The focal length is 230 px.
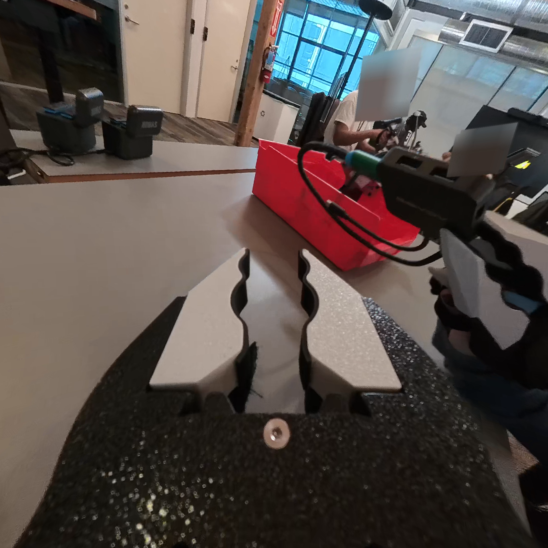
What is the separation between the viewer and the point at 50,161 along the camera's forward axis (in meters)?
0.331

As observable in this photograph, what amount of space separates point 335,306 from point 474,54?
7.289 meters

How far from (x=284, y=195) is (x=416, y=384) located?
1.298ft

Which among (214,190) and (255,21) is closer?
(214,190)

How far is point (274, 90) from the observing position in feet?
15.290

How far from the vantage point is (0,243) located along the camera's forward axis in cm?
20.7

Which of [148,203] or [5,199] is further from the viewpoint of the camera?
[148,203]

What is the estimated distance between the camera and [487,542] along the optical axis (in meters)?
0.037

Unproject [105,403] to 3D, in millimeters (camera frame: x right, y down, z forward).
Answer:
(-43, 33, 58)

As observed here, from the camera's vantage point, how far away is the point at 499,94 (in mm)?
4497

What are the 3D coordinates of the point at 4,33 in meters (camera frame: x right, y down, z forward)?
(-2.639, -2.362, 2.256)

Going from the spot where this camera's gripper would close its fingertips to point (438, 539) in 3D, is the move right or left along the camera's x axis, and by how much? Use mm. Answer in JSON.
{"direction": "right", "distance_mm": 26}

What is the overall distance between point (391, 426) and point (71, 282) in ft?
0.837

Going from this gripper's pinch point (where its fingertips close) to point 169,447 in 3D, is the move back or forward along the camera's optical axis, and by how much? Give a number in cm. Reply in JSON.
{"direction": "back", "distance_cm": 10.5}

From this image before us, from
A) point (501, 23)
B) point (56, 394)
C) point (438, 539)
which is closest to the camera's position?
point (438, 539)

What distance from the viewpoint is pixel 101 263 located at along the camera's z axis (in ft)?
0.749

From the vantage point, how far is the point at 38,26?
3.223 ft

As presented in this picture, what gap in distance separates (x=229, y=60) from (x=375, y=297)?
17.614 feet

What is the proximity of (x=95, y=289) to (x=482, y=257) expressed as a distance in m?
0.294

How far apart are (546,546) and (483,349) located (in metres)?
0.262

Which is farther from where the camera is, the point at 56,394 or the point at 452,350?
the point at 452,350

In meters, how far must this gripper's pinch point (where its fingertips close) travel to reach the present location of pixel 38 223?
0.263

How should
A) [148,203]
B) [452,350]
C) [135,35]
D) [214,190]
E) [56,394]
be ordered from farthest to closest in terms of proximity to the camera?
1. [135,35]
2. [214,190]
3. [148,203]
4. [452,350]
5. [56,394]

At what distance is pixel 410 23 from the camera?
493.9 centimetres

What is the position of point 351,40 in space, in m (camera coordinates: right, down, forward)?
(1.572, -4.733, 4.664)

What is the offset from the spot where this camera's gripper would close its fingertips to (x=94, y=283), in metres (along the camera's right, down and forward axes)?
(-0.163, 0.024, 0.057)

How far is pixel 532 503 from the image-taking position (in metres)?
0.310
